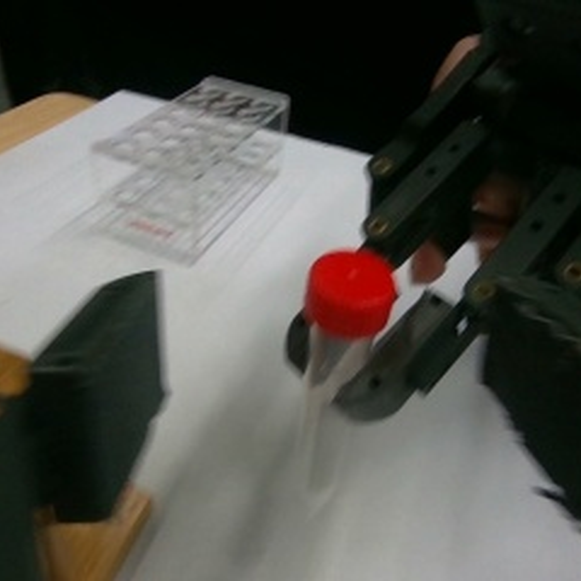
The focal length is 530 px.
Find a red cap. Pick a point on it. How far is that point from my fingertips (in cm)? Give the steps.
Where the fingertips would meet: pixel (320, 326), depth ≈ 11.4 cm
Red cap: pixel (352, 289), depth ≈ 12.5 cm
Ahead = object depth - fingertip depth = 12.5 - 11.4 = 1.1 cm
Right of the fingertips ≈ 0.8 cm
Down from the fingertips ≈ -0.8 cm
Total distance = sqrt(ahead^2 + right^2 + down^2) = sqrt(1.1^2 + 0.8^2 + (-0.8)^2) = 1.6 cm
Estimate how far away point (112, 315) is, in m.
0.085
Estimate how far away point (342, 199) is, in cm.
46.2
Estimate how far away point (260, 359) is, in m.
0.316
